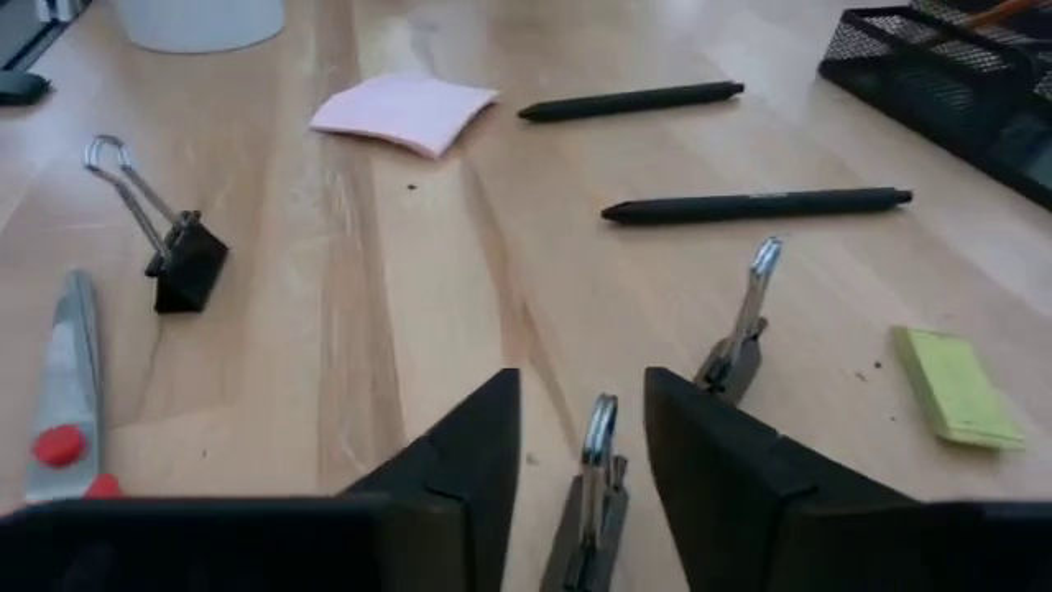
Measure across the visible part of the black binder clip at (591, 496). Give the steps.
Physical size ≈ 1.5 cm
Endpoints: (570, 491), (627, 506)
Apparent size = sqrt((627 - 570)^2 + (506 - 491)^2) = 59 px
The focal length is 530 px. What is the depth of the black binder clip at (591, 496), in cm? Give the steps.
Distance from the camera = focal length * physical size / apparent size = 530 * 1.5 / 59 = 13.5 cm
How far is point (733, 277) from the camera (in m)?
0.20
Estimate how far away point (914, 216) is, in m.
0.24
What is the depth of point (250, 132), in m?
0.27
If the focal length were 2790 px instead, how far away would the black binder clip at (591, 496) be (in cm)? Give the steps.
Distance from the camera = focal length * physical size / apparent size = 2790 * 1.5 / 59 = 70.9 cm
